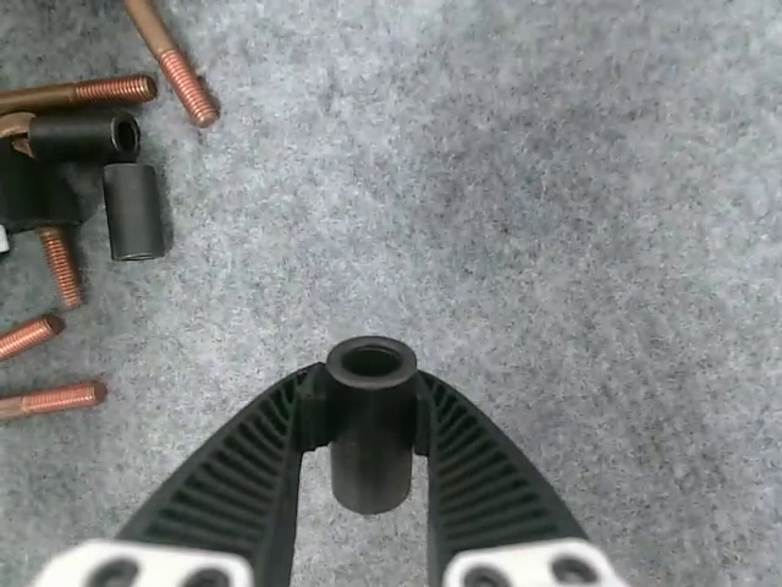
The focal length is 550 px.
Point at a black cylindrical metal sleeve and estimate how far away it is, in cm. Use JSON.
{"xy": [384, 424], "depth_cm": 11.7}
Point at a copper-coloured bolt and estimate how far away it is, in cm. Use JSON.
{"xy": [188, 97], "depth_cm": 20.2}
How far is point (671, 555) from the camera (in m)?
0.194
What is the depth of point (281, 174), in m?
0.207
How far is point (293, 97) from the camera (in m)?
0.205
